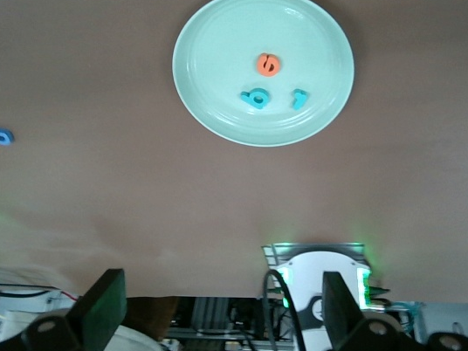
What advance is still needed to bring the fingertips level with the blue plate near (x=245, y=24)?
208 mm
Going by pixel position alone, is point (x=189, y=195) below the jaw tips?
No
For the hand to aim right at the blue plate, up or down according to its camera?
Up
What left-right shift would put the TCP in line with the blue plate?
Right: 9 mm
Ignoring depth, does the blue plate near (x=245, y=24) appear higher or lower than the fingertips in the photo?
Higher
